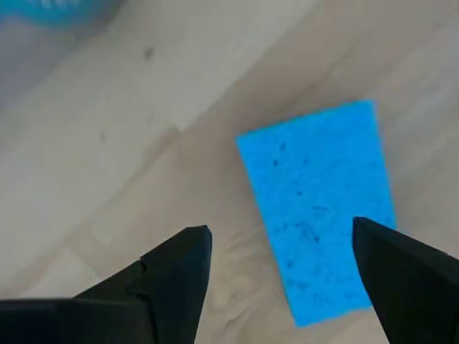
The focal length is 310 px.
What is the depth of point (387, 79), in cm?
14.6
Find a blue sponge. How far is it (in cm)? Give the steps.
Position in the image: (312, 157)
Edges: (267, 232), (390, 195)
Apparent size = √((390 - 267)² + (232 - 195)²) = 128 px
Actual size ≈ 6.0 cm
Depth = focal length × actual size / apparent size = 310 × 6.0 / 128 = 14.5 cm
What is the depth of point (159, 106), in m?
0.151
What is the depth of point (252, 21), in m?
0.141
